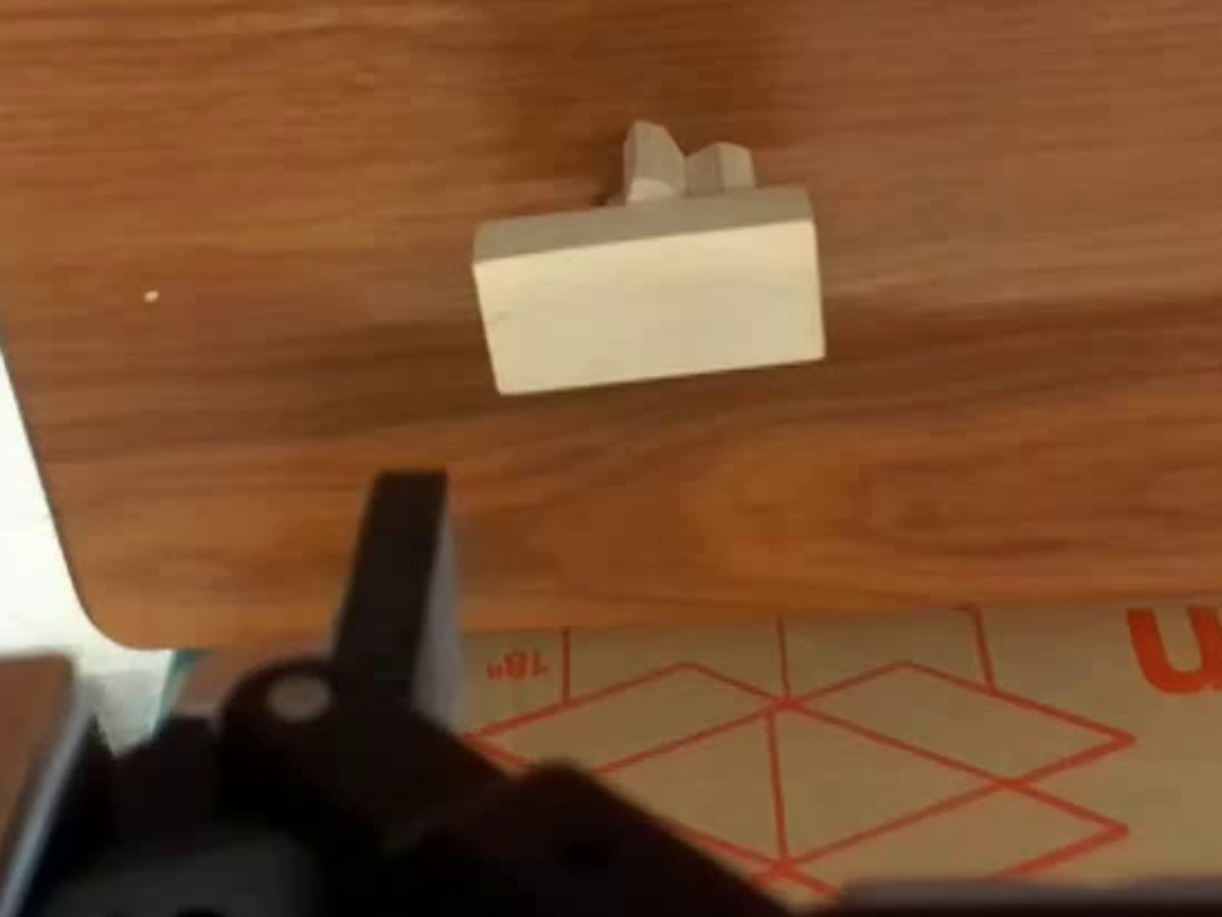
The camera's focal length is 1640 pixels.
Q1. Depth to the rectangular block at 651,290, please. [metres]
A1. The z-distance from the camera to the rectangular block at 651,290 is 0.28 metres.

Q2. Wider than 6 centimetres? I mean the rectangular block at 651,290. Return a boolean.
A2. False

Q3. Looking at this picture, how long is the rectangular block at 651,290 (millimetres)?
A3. Measured along its longest side, the rectangular block at 651,290 is about 58 millimetres.

